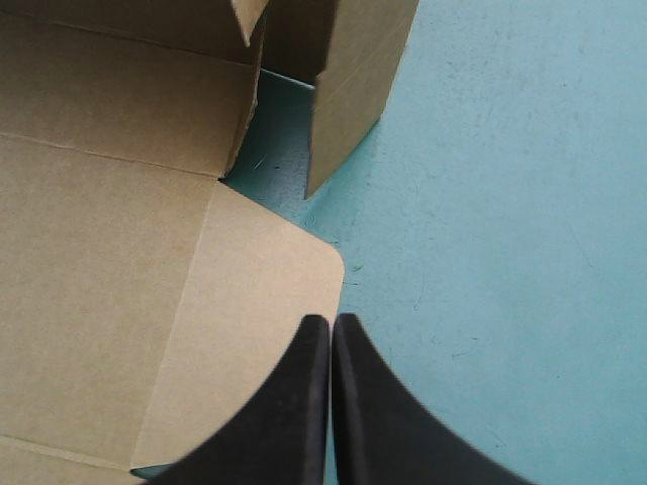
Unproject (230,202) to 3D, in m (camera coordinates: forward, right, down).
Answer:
(0.340, -0.062, -0.011)

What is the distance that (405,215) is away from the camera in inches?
13.87

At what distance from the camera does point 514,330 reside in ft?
1.093

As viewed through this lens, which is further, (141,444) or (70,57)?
(70,57)

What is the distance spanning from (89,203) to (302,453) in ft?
0.991

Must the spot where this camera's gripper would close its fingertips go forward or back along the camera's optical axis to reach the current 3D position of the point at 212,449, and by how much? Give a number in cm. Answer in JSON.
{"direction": "back", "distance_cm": 5.5}

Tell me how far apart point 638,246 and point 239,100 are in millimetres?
307

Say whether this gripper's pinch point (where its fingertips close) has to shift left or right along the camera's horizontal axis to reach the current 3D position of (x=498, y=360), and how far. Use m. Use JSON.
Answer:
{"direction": "right", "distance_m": 0.113}

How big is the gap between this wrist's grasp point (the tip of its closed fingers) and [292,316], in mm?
199

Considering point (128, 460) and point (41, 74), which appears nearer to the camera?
point (128, 460)

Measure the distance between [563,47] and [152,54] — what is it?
0.326 m

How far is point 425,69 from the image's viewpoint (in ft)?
1.294

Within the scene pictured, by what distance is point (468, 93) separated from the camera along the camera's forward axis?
391 millimetres

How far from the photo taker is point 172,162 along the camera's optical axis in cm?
34.3

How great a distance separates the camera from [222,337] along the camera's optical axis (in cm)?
30.9

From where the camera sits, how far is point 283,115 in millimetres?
369

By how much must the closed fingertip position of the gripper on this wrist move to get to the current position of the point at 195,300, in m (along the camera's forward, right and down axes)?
(0.192, -0.081, 0.019)

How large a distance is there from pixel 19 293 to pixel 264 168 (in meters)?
0.170

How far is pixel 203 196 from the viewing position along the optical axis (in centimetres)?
33.9

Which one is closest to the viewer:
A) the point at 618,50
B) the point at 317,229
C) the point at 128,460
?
the point at 128,460

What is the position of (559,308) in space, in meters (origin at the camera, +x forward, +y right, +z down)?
(0.342, 0.161, 0.061)

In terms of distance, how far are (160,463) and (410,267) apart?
0.193 m

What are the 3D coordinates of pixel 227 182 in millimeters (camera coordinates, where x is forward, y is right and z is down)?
(347, -66, -25)

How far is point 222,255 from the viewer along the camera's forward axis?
1.073 feet

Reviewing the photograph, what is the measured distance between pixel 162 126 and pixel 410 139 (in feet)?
0.588

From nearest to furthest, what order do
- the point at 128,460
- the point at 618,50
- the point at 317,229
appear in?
the point at 128,460 → the point at 317,229 → the point at 618,50
